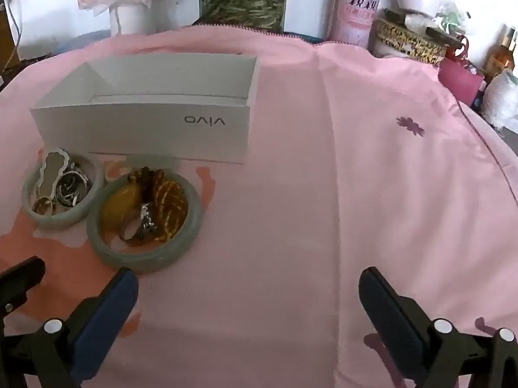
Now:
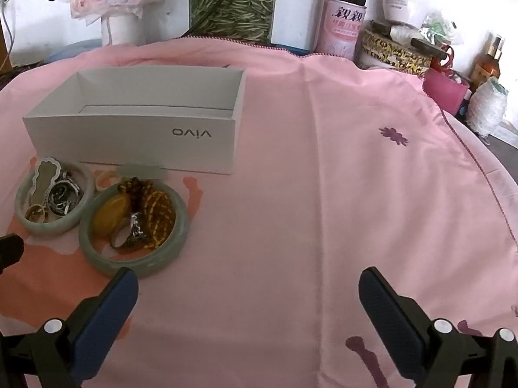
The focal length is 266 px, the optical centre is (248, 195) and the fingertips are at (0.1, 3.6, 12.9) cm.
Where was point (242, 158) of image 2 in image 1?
[257, 147]
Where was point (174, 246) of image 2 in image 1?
[186, 238]
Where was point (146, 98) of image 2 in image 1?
[156, 87]
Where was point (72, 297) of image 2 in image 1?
[79, 292]
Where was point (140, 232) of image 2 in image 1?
[151, 223]
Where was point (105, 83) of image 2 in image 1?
[115, 72]
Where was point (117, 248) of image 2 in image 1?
[126, 241]
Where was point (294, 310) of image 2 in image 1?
[310, 306]
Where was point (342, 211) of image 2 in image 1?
[359, 202]
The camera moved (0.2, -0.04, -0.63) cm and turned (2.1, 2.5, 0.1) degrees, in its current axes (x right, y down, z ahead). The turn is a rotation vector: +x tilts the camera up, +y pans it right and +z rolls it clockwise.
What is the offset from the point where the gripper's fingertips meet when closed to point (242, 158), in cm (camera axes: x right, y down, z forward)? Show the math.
In image 1: (257, 147)
Lens distortion: small
With the camera's turn undone = (257, 147) rotated by (-2.1, -2.5, -0.1) degrees = (245, 157)
Disparity in x = 245 - 242 = 3 px, too small to triangulate
Estimated depth ≈ 20.4 cm
Right of the camera = (x - centre x) × depth / focal length = (242 - 248) × 20.4 / 266 = -0.5 cm
Down from the camera = (y - centre y) × depth / focal length = (158 - 195) × 20.4 / 266 = -2.8 cm
From the fingertips = (right, down, depth) - fingertips = (-0.5, -2.8, 20.4) - (0.1, 3.6, 12.9) = (-0.6, -6.4, 7.5) cm
Between the fingers? no
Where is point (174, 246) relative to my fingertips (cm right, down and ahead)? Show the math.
In image 1: (186, 238)
Lens distortion: small
With the camera's turn undone = (186, 238) rotated by (-2.1, -2.5, -0.1) degrees = (173, 249)
Disparity in y = 249 - 246 = 3 px, too small to triangulate
Estimated depth ≈ 13.9 cm
Right of the camera ≈ -4.0 cm
Down from the camera ≈ 2.8 cm
From the fingertips = (right, down, depth) - fingertips = (-4.0, 2.8, 13.9) - (0.1, 3.6, 12.9) = (-4.1, -0.8, 1.0) cm
Between the fingers? maybe
